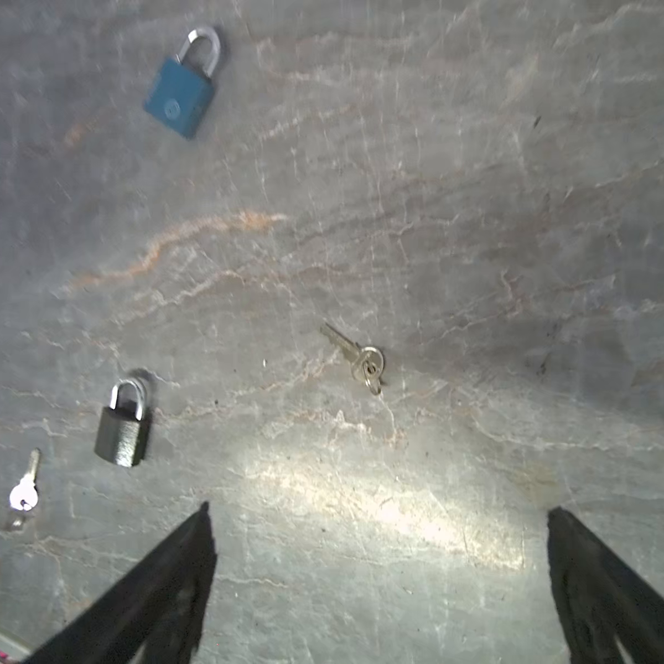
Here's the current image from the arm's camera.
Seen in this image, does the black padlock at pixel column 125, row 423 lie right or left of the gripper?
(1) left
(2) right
(1)
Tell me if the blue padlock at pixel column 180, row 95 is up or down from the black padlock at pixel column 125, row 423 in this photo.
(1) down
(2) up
(2)
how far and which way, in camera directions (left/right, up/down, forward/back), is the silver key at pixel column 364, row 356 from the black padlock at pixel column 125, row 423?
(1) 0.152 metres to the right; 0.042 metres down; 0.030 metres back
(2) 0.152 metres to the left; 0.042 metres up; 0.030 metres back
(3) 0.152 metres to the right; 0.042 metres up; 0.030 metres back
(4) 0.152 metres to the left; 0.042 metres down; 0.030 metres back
(3)
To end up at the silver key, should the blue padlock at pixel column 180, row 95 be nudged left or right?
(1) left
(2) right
(2)
